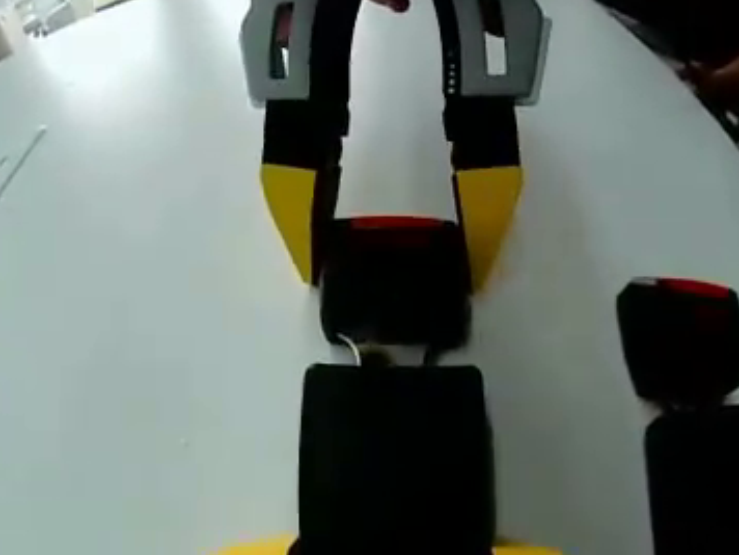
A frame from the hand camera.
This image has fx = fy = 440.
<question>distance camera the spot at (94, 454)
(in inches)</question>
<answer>~5 inches.</answer>
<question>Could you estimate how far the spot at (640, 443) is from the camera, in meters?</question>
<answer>~0.13 meters.</answer>
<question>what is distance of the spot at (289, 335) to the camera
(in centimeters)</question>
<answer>~16 centimeters.</answer>
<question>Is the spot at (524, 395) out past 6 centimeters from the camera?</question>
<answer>Yes.</answer>
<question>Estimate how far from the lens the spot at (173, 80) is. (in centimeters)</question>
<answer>~31 centimeters.</answer>
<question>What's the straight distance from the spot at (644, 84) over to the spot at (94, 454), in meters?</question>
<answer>~0.43 meters.</answer>
